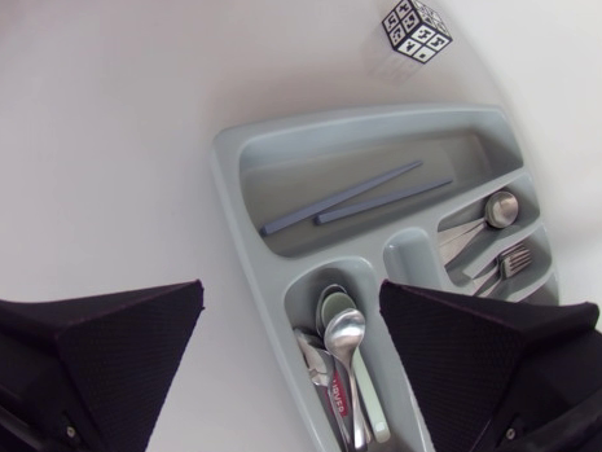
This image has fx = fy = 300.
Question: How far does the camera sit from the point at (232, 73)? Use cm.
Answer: 20.8 cm

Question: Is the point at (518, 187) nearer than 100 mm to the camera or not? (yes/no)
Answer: No

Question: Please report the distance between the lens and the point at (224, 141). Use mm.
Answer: 157 mm

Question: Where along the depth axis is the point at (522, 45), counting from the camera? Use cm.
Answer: 38.7 cm

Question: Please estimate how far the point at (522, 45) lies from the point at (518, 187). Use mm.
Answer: 376 mm

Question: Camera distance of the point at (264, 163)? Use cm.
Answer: 19.4 cm

